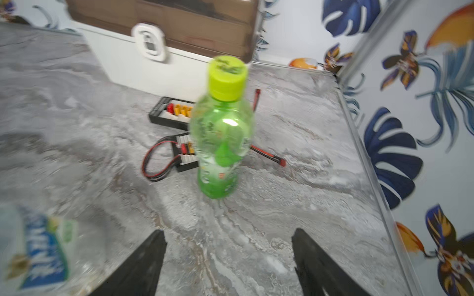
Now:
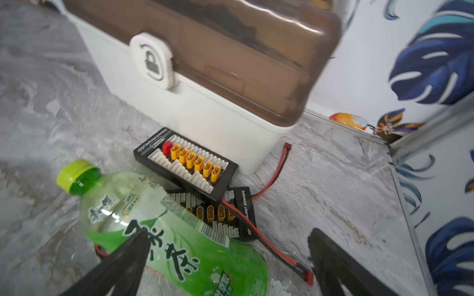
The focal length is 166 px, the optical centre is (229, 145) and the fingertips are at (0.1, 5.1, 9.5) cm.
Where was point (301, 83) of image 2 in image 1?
[247, 34]
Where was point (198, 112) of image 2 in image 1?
[188, 73]
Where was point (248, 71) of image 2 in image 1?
[215, 33]
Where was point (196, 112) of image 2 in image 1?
[186, 74]
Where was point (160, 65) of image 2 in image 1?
[157, 43]
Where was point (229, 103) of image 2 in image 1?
[208, 58]
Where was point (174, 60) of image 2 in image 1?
[165, 37]
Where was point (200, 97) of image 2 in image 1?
[188, 60]
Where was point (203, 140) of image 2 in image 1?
[194, 97]
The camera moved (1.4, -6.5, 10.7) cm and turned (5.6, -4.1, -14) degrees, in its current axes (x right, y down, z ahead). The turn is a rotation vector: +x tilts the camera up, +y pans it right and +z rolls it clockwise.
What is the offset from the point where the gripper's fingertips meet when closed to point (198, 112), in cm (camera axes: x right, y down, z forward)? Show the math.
In image 1: (188, 73)
Lens distortion: small, but non-square pixels can throw off triangulation
Depth ≈ 21.6 cm
Right of the camera ≈ -4.1 cm
Down from the camera ≈ -4.0 cm
From the fingertips = (right, down, depth) − fingertips = (-4.1, -4.0, 21.6) − (0.1, 5.1, 9.5) = (-4.2, -9.1, 12.1) cm
Would the fingertips close on that exact spot? no
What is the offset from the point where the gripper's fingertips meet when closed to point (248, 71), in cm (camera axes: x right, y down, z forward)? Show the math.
In image 1: (215, 33)
Lens distortion: small, but non-square pixels can throw off triangulation
Depth ≈ 15.3 cm
Right of the camera ≈ 1.7 cm
Down from the camera ≈ -6.4 cm
From the fingertips = (right, down, depth) − fingertips = (1.7, -6.4, 15.3) − (0.1, 5.1, 9.5) = (1.6, -11.5, 5.8) cm
Would the fingertips close on that exact spot? no
